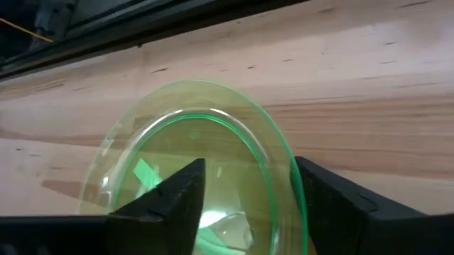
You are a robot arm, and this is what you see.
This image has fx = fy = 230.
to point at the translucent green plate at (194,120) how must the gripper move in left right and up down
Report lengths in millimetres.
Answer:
You'd go 32 millimetres to the left and 12 millimetres up.
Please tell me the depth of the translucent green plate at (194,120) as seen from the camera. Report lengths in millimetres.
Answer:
It's roughly 135 millimetres from the lens.
